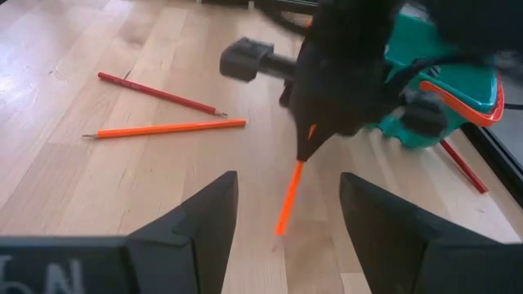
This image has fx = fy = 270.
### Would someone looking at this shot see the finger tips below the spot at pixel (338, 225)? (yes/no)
No.

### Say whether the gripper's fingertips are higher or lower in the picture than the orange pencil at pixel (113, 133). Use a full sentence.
The gripper's fingertips are lower in the picture.

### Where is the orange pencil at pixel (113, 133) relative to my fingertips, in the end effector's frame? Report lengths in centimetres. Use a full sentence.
The TCP reaches the orange pencil at pixel (113, 133) after a tool-frame translation of 16.9 centimetres to the left, 3.1 centimetres down and 17.2 centimetres forward.

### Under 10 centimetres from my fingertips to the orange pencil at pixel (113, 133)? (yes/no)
no

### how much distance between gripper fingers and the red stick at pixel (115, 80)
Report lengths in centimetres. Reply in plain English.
Straight-line range from the fingertips to the red stick at pixel (115, 80): 31.8 centimetres.

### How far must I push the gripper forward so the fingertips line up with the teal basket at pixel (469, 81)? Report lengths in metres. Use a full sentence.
Counting only the direction the gripper points, the teal basket at pixel (469, 81) is ahead of the jaw tips by 0.269 metres.

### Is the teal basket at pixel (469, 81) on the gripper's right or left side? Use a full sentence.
For alignment with the teal basket at pixel (469, 81), the direction of travel is right.

